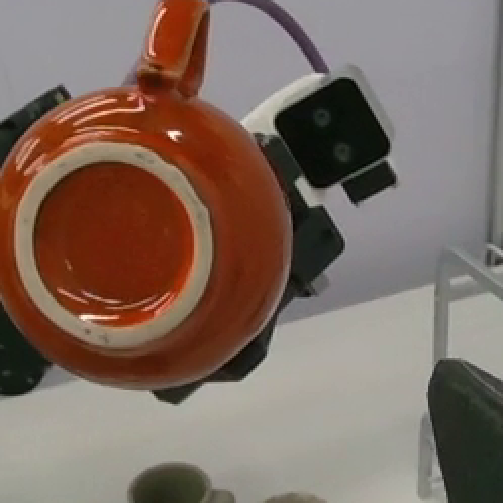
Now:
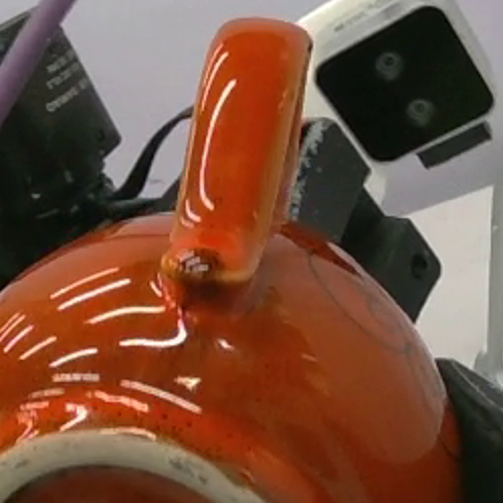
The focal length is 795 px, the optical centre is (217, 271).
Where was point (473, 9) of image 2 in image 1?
[435, 121]
